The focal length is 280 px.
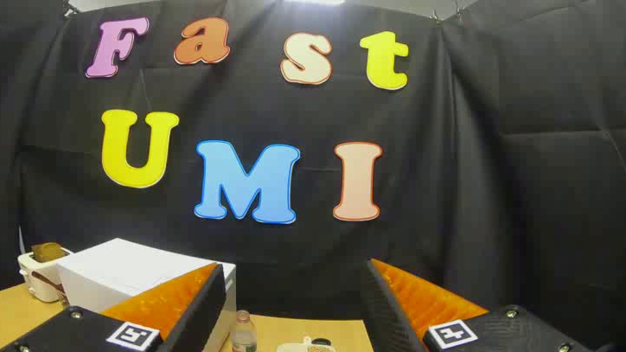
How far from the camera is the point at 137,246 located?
0.636 metres

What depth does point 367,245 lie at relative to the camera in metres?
0.867

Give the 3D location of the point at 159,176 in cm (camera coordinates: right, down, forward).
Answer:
(-50.3, 0.9, 81.3)

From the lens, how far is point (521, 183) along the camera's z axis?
585mm

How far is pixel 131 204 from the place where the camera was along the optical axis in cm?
79.8

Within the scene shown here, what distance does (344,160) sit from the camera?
2.864 ft

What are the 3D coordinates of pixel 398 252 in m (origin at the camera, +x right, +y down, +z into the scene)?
(0.287, 0.296, 0.871)

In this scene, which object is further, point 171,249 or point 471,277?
point 171,249

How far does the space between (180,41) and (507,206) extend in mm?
1264

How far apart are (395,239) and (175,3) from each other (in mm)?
1352

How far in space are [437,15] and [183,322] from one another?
1434 millimetres

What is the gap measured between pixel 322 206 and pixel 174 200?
48.1 centimetres

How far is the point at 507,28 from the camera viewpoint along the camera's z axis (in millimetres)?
597

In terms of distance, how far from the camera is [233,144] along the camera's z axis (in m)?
0.845

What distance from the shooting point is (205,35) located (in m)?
0.849

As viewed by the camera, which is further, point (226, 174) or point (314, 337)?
point (226, 174)

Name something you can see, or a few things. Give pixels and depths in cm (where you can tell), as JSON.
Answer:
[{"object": "microwave", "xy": [127, 271], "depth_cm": 49.1}, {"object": "white container", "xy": [43, 268]}, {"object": "small bottle", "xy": [244, 340], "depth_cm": 49.4}]

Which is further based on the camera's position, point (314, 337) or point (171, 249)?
point (171, 249)
